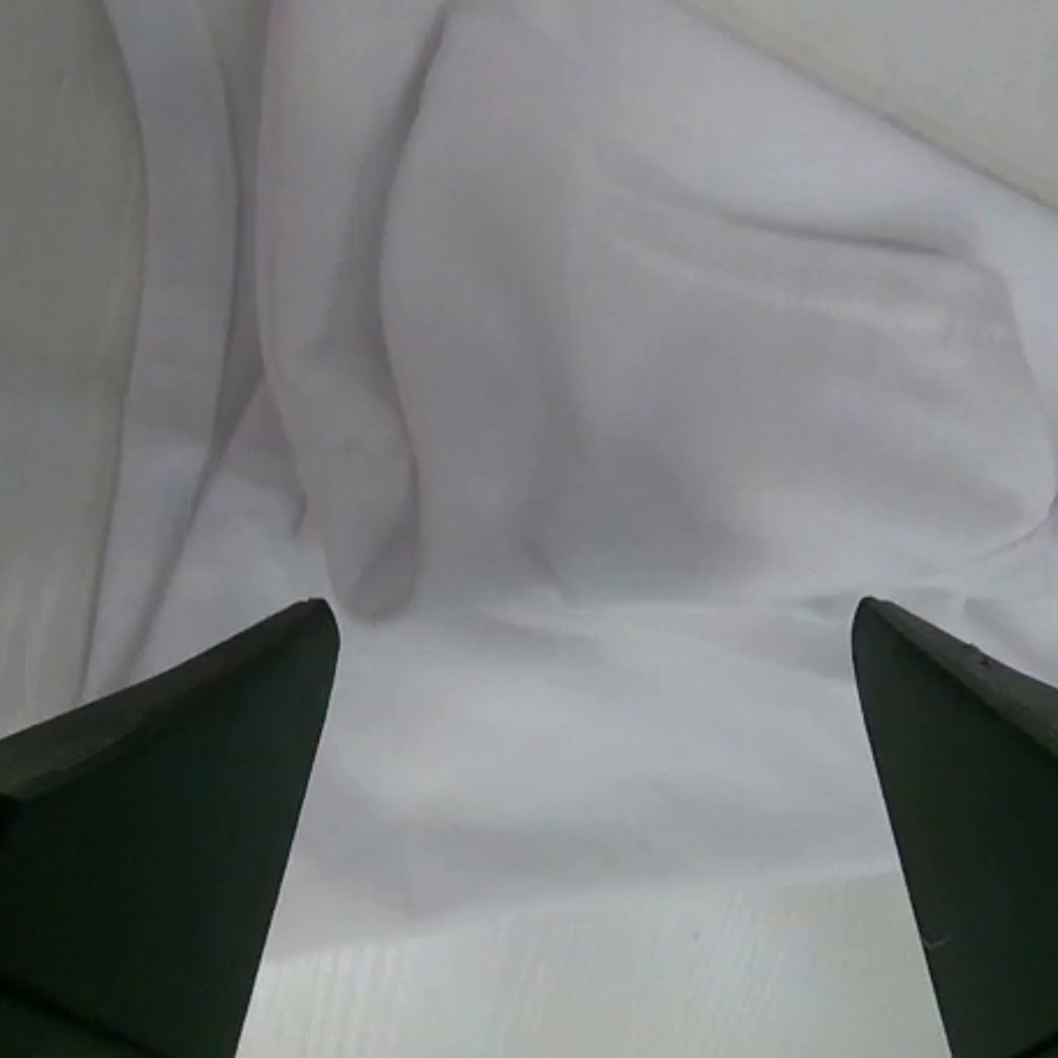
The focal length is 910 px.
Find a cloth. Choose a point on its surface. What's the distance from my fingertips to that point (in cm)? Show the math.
Where the fingertips would meet: pixel (590, 621), depth ≈ 14.9 cm
Cloth: pixel (658, 362), depth ≈ 19.8 cm
Ahead = object depth − fingertip depth = 19.8 − 14.9 = 4.9 cm
Right of the fingertips ≈ 1.4 cm
Down from the fingertips ≈ -5.1 cm
Distance = √(ahead² + right² + down²) = √(4.9² + 1.4² + (-5.1)²) = 7.2 cm
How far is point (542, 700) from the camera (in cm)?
21.3
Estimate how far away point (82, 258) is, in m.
0.152
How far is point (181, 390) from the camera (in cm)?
16.4
